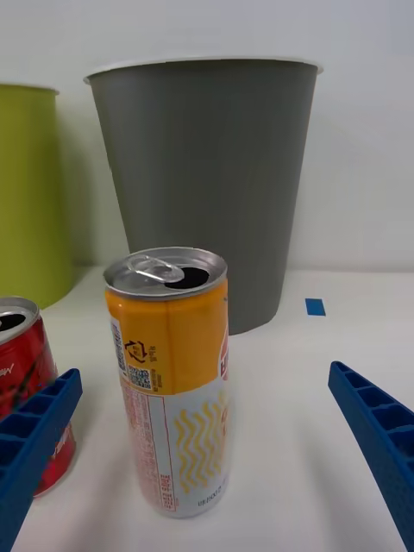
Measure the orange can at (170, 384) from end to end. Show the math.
True size ≈ 13.8 cm
Edges: (164, 247), (176, 515)
Apparent size = √((176 - 164)² + (515 - 247)²) = 268 px
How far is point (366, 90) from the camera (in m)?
0.381
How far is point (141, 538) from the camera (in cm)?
16.8
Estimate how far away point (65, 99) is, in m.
0.418
